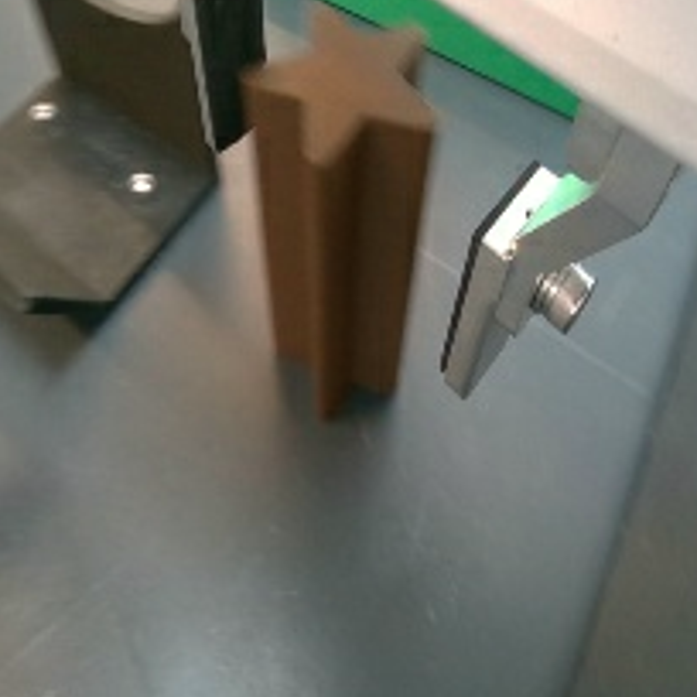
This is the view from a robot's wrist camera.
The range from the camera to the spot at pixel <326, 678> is 0.17 metres.
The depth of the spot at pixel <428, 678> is 0.17 metres.
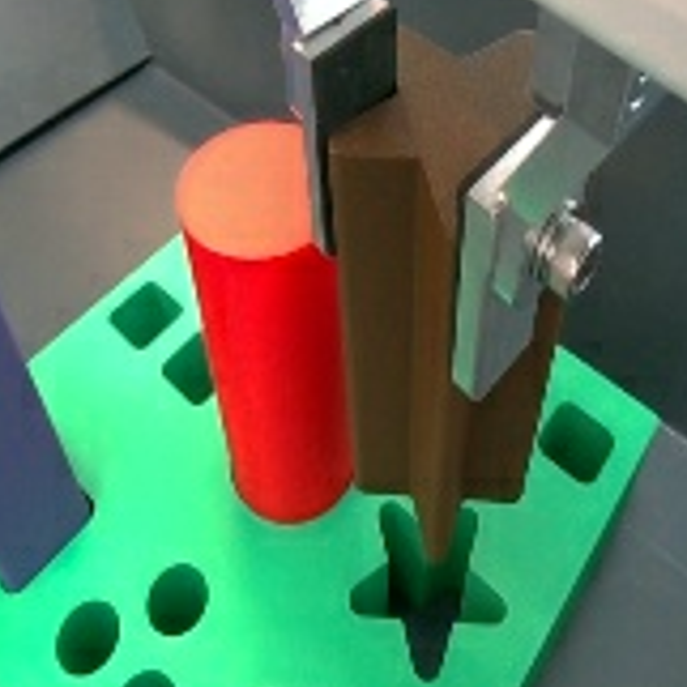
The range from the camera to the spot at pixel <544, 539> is 0.25 metres.
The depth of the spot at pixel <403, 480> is 0.19 metres.
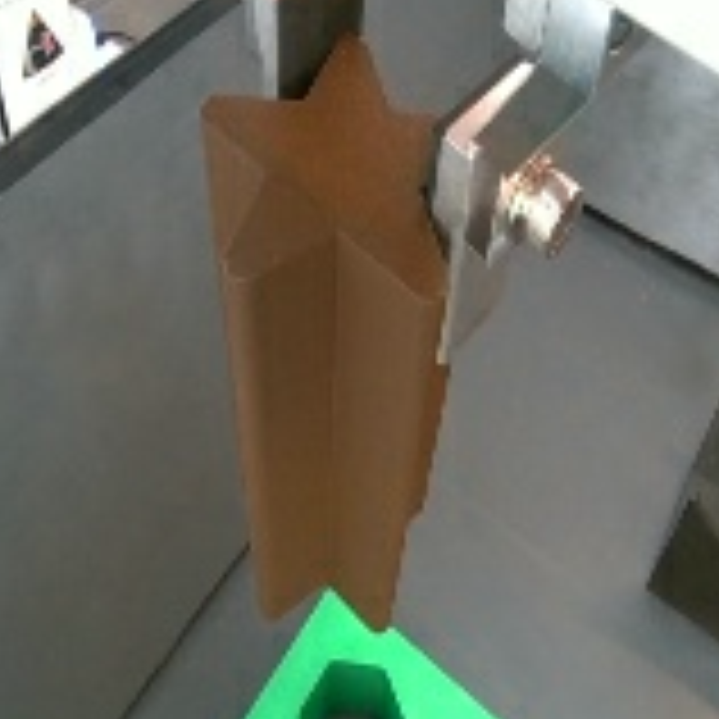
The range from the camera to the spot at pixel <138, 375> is 0.40 metres.
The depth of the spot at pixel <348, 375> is 0.14 metres.
